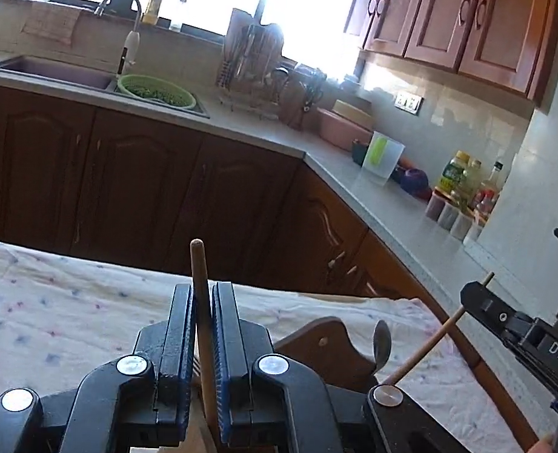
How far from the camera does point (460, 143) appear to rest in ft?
4.303

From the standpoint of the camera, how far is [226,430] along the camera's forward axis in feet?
0.237

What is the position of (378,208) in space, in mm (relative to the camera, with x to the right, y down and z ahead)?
(271, -45, 991)

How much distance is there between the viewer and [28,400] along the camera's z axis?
57mm

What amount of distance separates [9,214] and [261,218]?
3.017 feet

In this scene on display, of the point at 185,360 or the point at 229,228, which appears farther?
the point at 229,228

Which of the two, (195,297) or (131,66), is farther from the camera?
(131,66)

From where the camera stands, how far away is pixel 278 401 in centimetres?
7.7

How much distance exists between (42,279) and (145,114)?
82.1 centimetres

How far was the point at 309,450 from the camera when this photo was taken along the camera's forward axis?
0.059m

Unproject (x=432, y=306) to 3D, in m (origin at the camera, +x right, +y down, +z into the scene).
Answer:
(0.315, 0.160, 0.698)

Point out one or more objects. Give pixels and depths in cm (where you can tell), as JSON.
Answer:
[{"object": "utensil", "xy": [199, 269], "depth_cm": 11.3}, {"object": "sink", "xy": [60, 72]}, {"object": "dark wooden rack", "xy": [329, 344], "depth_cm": 21.9}, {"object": "grey counter", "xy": [399, 214]}, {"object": "cloth-covered table", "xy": [5, 335], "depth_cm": 27.7}, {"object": "metal spoon", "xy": [381, 344], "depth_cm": 25.9}]

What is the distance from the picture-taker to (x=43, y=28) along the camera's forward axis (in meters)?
1.191

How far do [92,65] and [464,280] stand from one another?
1.562m

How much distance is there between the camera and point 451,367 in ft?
1.791

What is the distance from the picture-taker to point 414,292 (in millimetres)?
749

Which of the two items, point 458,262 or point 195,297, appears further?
point 458,262

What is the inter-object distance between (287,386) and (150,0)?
5.516 feet
